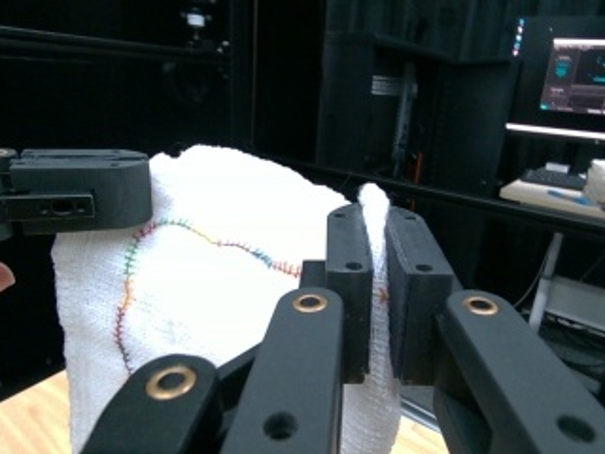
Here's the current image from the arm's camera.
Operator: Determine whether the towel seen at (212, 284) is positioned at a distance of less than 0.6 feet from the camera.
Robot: Yes.
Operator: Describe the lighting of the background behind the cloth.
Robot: Mostly dark and dim
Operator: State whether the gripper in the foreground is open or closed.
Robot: The gripper is closed on a fold of white cloth.
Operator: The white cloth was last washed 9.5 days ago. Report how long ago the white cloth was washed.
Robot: 9.5 days ago
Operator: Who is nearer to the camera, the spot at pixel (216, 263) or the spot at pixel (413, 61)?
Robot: spot at pixel (216, 263)
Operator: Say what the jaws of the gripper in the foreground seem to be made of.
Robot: Dark, matte plastic
